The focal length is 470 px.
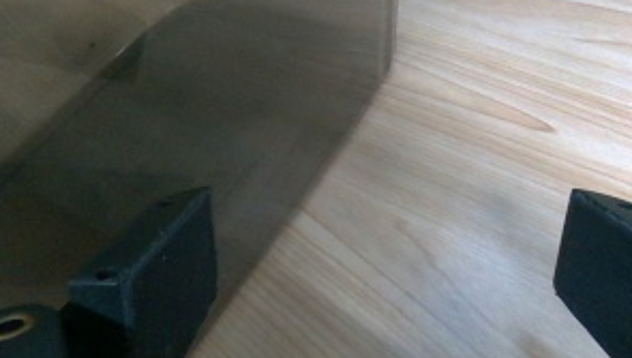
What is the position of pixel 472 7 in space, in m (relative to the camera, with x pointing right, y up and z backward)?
(0.067, 0.073, -0.198)

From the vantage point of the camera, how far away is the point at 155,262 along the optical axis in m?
0.072

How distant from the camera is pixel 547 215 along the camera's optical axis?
0.138 m

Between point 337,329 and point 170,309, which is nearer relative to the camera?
point 170,309

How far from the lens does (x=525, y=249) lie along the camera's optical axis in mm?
133

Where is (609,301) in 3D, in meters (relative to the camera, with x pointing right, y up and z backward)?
(0.052, -0.022, -0.079)

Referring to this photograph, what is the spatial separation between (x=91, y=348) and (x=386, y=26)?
0.172m

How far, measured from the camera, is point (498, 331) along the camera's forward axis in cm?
12.2

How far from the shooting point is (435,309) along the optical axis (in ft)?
0.422

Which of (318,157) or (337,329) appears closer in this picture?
(337,329)

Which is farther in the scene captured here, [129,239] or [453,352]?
[453,352]

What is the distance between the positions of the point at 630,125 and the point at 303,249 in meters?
0.116

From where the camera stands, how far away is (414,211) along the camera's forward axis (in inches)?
5.81

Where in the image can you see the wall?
[153, 67]

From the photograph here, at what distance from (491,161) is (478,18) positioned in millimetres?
74

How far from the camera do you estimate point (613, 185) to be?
0.455 ft

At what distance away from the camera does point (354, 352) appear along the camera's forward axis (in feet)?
0.414

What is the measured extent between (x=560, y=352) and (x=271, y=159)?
110mm
